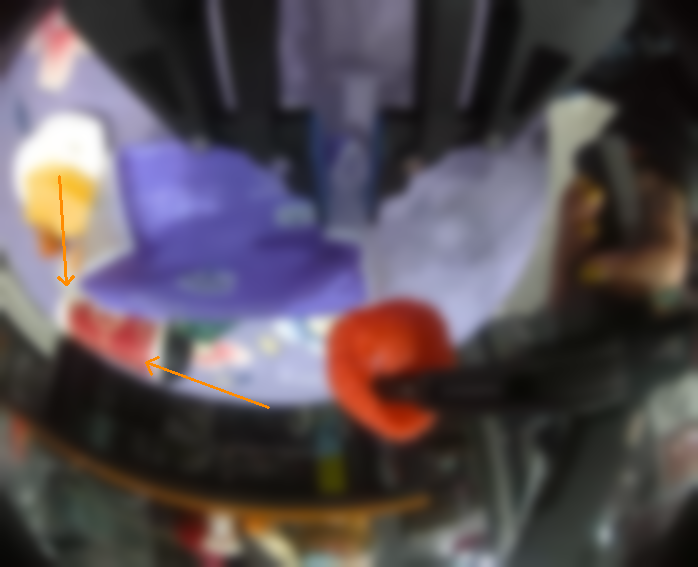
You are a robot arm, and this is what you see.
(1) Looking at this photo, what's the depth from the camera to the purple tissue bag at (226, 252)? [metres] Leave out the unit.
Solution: 0.114
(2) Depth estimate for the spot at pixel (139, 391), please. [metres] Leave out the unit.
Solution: 1.099
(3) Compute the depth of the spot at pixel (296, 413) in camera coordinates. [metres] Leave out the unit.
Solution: 0.798
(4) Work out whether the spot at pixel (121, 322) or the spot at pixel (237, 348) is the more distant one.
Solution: spot at pixel (237, 348)
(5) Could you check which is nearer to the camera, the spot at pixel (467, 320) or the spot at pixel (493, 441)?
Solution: spot at pixel (467, 320)
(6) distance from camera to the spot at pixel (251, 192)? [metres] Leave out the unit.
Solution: 0.115
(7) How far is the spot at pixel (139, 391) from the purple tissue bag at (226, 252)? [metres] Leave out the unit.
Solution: 1.634
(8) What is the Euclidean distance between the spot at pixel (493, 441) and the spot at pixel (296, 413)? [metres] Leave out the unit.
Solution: 1.006
